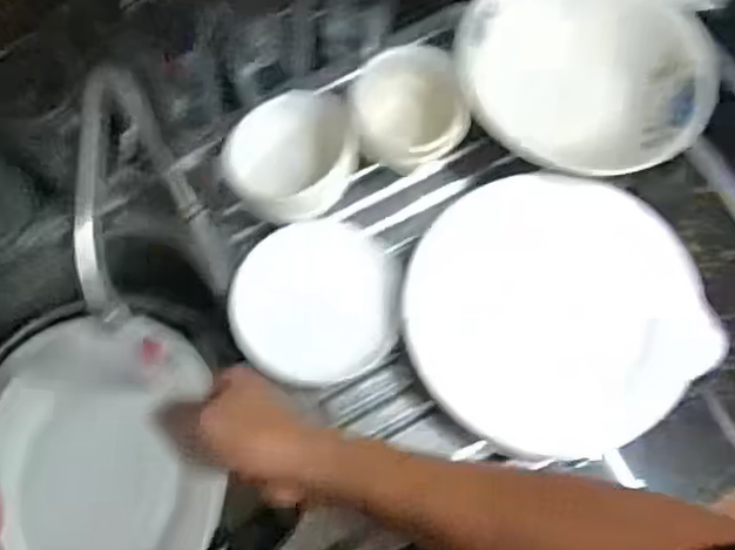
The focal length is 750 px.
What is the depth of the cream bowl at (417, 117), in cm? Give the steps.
Opposite edges: (389, 48), (428, 166)
True size ≈ 11.3 cm
Apparent size = √((428 − 389)² + (166 − 48)²) = 124 px
Distance from the camera = focal length × true size ÷ apparent size = 750 × 11.3 ÷ 124 = 68.3 cm
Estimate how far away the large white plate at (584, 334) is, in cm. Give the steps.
Opposite edges: (402, 336), (728, 338)
True size ≈ 27.8 cm
Apparent size = √((728 − 402)² + (338 − 336)²) = 326 px
Distance from the camera = focal length × true size ÷ apparent size = 750 × 27.8 ÷ 326 = 64.0 cm
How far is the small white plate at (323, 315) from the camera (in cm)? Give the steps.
Opposite edges: (316, 220), (316, 391)
True size ≈ 15.2 cm
Apparent size = 391 − 220 = 171 px
Distance from the camera = focal length × true size ÷ apparent size = 750 × 15.2 ÷ 171 = 66.7 cm
